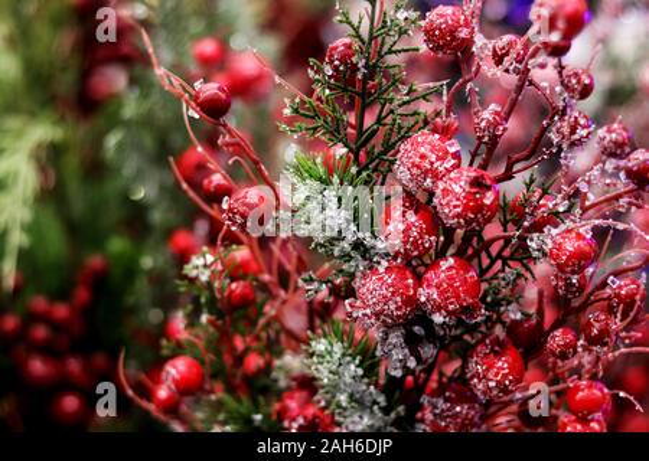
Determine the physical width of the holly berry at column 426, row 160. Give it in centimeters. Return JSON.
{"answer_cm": 1.5}
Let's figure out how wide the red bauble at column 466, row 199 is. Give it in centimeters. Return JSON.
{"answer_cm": 1.4}
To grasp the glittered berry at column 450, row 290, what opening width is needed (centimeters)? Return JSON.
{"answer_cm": 1.4}
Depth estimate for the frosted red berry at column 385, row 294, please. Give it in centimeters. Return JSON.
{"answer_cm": 24.2}
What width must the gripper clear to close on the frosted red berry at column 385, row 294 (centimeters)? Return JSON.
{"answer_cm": 1.6}
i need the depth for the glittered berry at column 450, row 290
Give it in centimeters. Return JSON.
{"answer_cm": 23.9}
